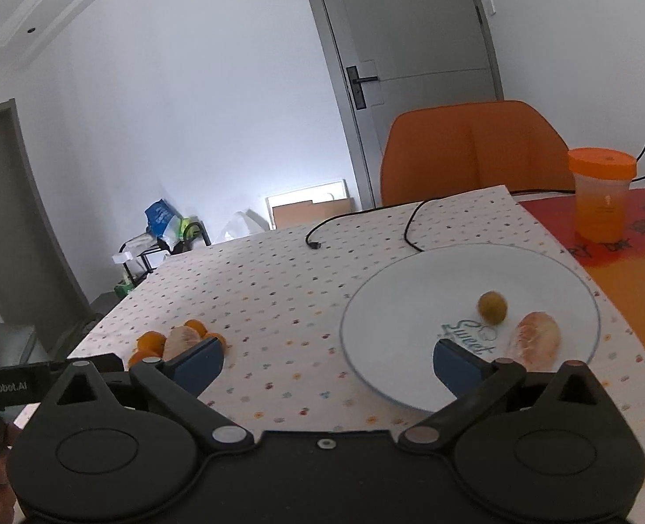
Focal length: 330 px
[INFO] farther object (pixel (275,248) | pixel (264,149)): pixel (264,149)
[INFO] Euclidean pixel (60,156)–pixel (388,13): 2.53 m
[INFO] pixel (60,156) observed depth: 1.89 m
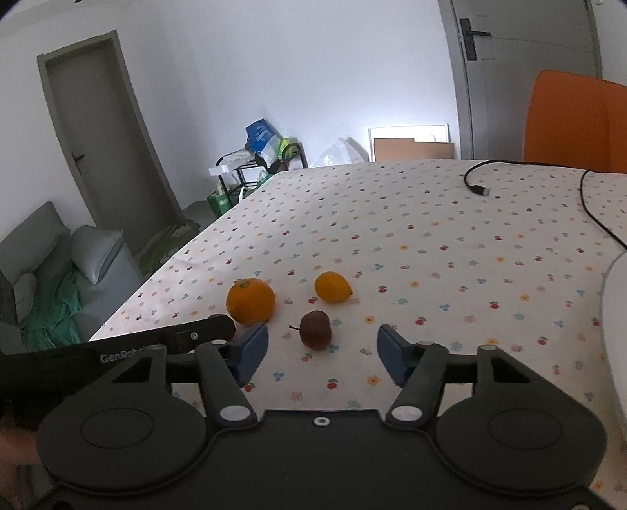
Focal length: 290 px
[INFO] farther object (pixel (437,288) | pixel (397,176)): pixel (397,176)
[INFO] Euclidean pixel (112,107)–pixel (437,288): 2.76 m
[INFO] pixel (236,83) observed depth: 1.70 m
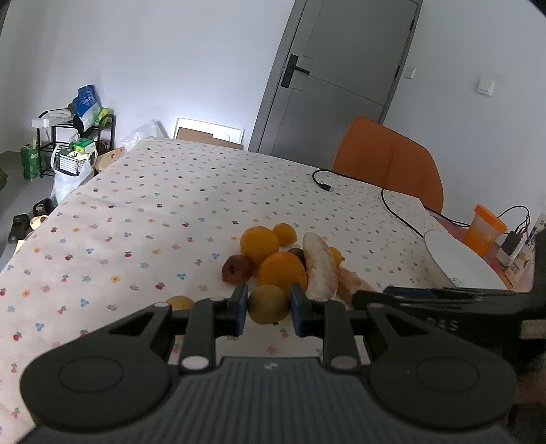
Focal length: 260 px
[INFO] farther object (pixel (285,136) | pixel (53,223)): pixel (285,136)
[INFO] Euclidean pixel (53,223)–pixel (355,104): 1.82 m
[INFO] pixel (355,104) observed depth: 1.57 m
